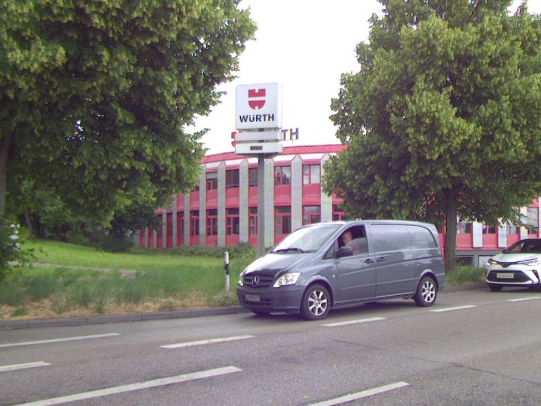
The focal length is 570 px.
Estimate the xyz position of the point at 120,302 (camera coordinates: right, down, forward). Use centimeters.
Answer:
(-300, 191, 1154)

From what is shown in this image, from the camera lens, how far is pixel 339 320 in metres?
9.63

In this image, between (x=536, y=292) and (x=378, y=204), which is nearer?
(x=536, y=292)

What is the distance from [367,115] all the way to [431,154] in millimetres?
4430

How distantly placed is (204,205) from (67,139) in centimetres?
3336

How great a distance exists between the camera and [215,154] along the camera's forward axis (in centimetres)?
4484

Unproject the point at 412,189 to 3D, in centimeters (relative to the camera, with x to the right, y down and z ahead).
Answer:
(495, -45, 1980)

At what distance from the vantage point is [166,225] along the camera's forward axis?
49609 millimetres

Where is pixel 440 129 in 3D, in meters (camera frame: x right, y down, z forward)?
(4.72, -1.96, 15.91)

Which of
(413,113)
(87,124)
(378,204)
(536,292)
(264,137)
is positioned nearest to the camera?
(87,124)

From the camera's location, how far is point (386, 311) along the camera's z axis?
35.8ft

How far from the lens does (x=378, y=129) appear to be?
19939 mm

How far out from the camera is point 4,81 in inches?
406

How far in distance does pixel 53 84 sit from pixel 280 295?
16.6ft

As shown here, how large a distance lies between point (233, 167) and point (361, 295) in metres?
32.6

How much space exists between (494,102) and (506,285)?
545 centimetres

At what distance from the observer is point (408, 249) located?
38.9 ft

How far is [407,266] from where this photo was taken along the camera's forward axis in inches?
466

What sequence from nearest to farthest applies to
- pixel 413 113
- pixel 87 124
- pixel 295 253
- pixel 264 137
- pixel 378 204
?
1. pixel 295 253
2. pixel 87 124
3. pixel 413 113
4. pixel 378 204
5. pixel 264 137

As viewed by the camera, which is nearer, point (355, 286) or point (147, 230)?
point (355, 286)

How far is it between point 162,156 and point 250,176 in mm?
31900

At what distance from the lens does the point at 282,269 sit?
34.3 feet

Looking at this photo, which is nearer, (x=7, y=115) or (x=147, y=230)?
(x=7, y=115)
